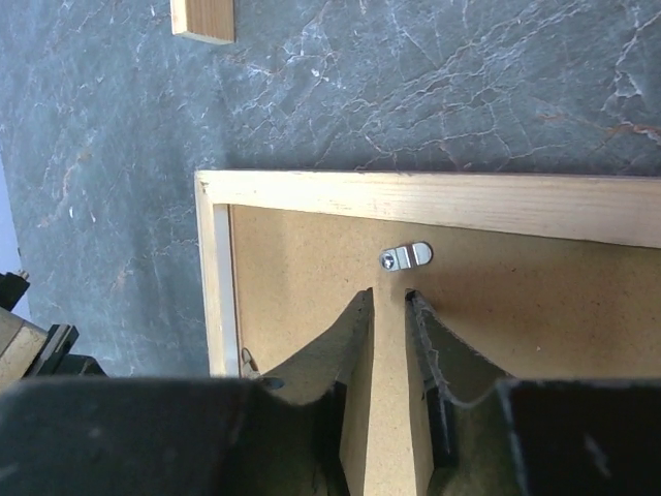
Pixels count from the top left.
1. Sideways, where's the brown backing board located at (570, 309) compared to the fingertips (m)?
0.051 m to the right
